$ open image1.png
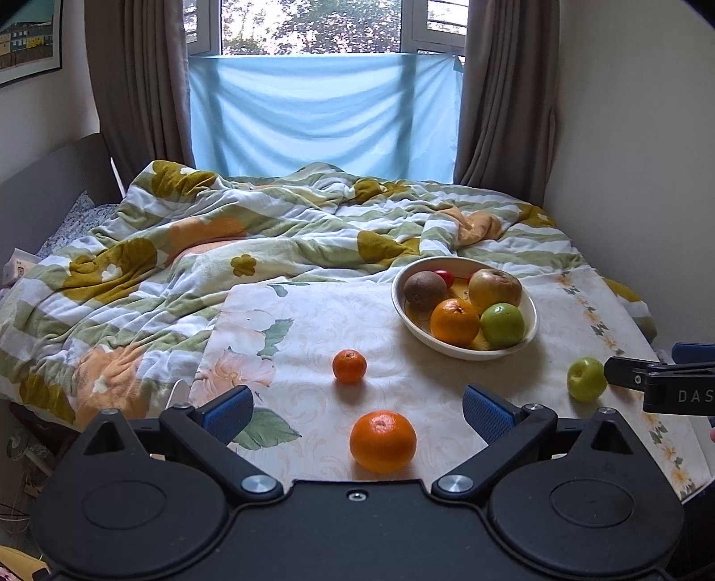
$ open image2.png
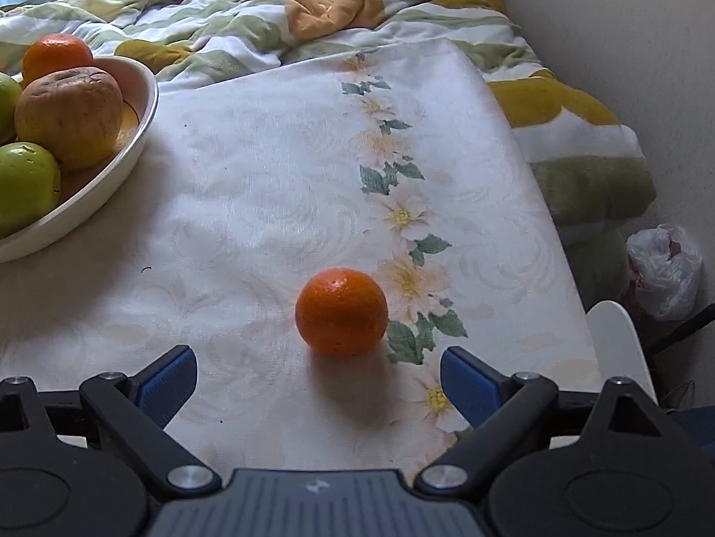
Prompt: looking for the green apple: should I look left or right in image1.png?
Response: right

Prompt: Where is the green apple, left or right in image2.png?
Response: left

